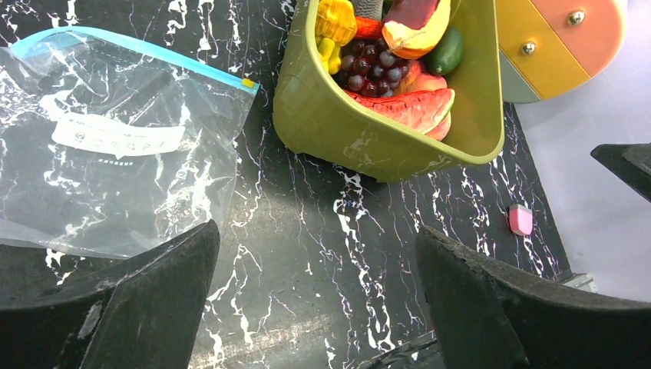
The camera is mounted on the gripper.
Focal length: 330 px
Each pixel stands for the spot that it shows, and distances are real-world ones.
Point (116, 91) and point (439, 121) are 15 inches apart.
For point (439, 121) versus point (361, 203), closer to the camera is point (439, 121).
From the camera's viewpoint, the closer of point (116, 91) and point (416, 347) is point (116, 91).
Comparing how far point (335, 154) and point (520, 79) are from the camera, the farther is point (520, 79).
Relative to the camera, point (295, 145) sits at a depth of 17 inches.
